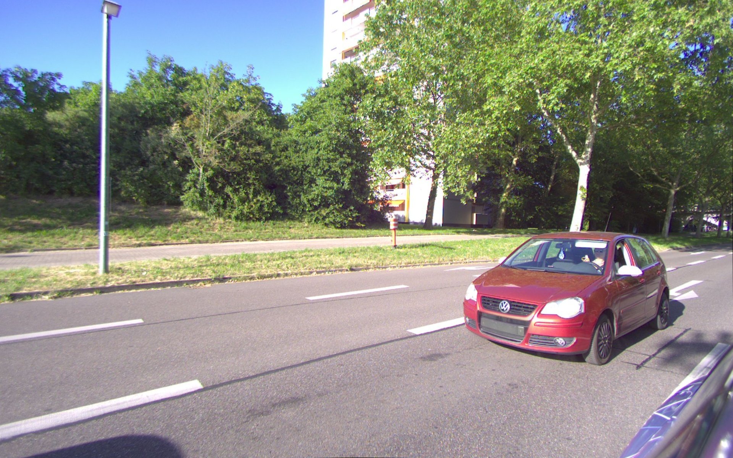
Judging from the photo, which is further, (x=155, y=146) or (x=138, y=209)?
(x=155, y=146)

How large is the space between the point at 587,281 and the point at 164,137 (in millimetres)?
20975

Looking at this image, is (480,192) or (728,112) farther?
(480,192)

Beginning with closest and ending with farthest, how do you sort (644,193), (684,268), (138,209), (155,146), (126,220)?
(684,268), (126,220), (138,209), (155,146), (644,193)

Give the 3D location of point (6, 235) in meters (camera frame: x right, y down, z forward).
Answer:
(-12.97, 0.37, 13.83)

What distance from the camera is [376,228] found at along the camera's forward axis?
2391 centimetres

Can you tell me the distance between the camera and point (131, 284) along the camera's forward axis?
27.8 feet

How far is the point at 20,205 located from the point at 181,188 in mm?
6353

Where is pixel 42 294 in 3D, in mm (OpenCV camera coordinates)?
(-6313, 1320, 7487)

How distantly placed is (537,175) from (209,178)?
1332 inches

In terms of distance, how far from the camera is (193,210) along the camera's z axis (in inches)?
754

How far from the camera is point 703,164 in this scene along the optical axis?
3895 centimetres

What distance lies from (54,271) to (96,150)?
40.0 feet

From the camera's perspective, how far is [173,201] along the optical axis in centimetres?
1942

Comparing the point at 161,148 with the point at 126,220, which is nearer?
the point at 126,220

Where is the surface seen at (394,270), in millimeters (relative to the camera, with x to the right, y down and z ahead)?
(1055, 1423, 12182)

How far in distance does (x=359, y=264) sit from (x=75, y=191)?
47.5 feet

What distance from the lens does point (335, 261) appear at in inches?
484

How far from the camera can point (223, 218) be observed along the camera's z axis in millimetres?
19222

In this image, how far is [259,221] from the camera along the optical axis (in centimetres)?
1987

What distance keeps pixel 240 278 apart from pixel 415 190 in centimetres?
3958

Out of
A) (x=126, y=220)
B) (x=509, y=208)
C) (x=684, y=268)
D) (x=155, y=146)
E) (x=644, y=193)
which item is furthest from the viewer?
(x=644, y=193)

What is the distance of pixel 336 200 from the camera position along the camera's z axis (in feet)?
74.8
